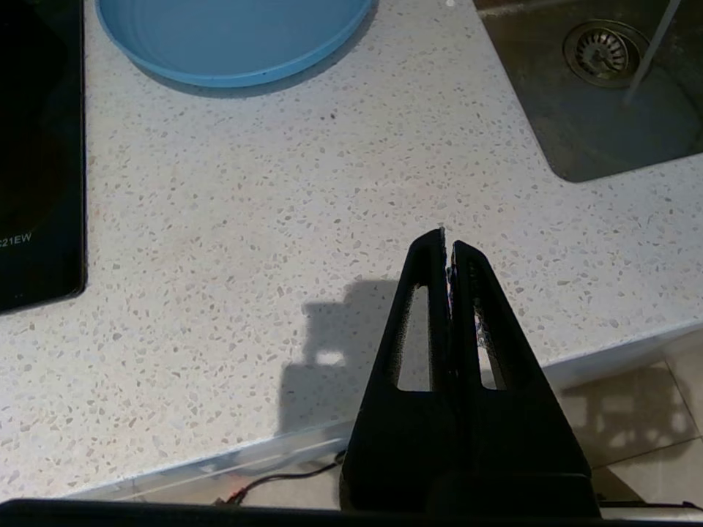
The real-world distance between the surface at 427,121 and the surface at 148,86 is approximately twenty centimetres.
The real-world distance between the surface at 223,52 and the surface at 31,434 is approximately twenty-seven centimetres.
The real-world distance between the surface at 281,162 and the surface at 40,351 is approximately seventeen centimetres.
Along the camera's viewing axis, the surface at 31,434 is twenty-six centimetres out.
The surface at 40,351 appears at a camera distance of twenty-eight centimetres.
The surface at 223,52 lies at roughly thirty-five centimetres from the camera.
From where the picture was taken, the surface at 427,121 is about thirty-one centimetres away.
